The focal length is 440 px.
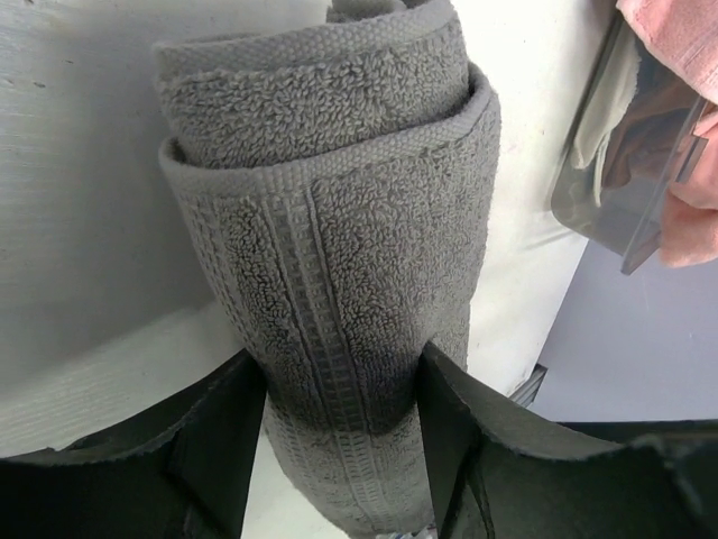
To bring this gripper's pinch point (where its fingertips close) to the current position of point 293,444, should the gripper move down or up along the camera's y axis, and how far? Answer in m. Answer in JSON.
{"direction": "down", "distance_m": 0.031}

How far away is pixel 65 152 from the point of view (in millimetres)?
112

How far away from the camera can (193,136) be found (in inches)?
3.42

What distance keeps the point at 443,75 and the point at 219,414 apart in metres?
0.087

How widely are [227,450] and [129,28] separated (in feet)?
0.355

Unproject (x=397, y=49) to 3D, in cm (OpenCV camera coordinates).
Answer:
(0.6, -4.3, 8.3)

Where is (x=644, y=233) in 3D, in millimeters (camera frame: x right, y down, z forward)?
(230, -33, 358)

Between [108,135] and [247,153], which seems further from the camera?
[108,135]

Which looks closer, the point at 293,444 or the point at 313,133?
the point at 313,133

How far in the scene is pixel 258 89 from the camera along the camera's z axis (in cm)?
7.9

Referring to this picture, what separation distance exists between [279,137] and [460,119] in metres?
0.039

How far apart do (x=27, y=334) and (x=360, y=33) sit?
4.77 inches

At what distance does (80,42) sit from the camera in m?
0.105

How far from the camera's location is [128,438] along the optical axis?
0.071 m

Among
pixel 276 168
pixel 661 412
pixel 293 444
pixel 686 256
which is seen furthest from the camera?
pixel 661 412

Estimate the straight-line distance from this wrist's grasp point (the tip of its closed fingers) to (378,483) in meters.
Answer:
0.050

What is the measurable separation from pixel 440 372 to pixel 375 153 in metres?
0.057

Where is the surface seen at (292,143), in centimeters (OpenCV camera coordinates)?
(-1.4, -2.5, 8.5)

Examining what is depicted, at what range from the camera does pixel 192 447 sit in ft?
0.255

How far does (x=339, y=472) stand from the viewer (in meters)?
0.145

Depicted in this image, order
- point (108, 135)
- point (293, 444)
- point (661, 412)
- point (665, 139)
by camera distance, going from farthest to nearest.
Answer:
point (661, 412)
point (665, 139)
point (293, 444)
point (108, 135)

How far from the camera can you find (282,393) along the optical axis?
127 millimetres

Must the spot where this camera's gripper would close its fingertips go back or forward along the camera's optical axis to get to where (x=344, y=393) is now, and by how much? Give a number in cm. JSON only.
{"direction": "back", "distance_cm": 2.7}

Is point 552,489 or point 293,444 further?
point 293,444

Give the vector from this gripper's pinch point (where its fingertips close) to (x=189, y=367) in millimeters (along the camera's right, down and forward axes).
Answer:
(-62, 13, 24)

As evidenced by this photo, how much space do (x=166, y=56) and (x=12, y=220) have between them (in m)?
0.066

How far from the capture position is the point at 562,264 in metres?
0.579
